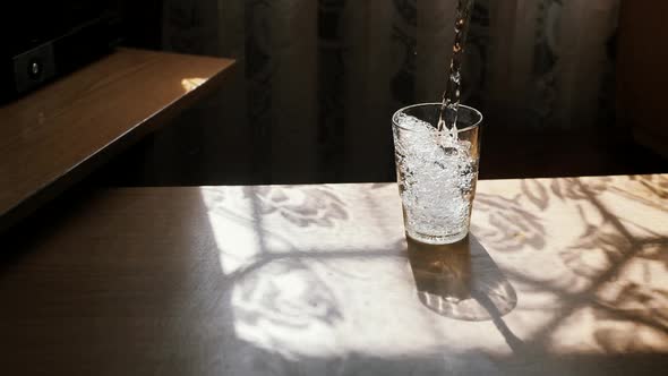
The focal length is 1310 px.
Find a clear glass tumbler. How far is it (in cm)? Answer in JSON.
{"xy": [436, 171], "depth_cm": 114.9}
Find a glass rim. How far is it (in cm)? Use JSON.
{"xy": [438, 104], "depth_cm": 120.8}
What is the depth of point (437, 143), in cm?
115.2
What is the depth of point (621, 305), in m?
1.083
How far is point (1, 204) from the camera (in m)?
1.205
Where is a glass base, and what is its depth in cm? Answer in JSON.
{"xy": [436, 238], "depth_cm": 117.5}
